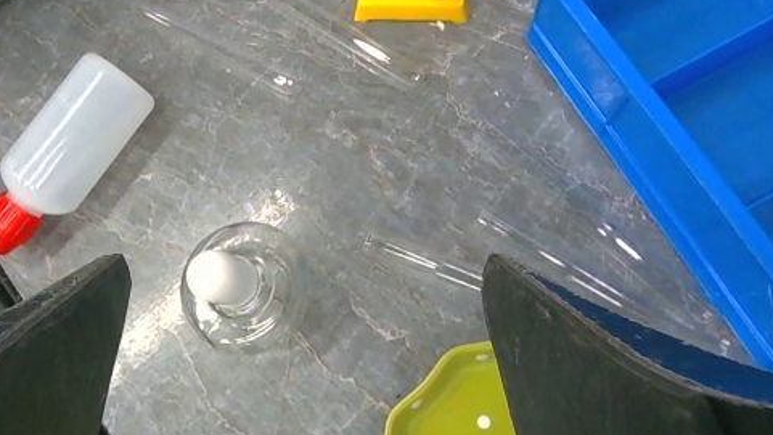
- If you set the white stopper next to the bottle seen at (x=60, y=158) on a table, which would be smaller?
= white stopper
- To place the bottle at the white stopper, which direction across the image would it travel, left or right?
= right
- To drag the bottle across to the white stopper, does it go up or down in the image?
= down
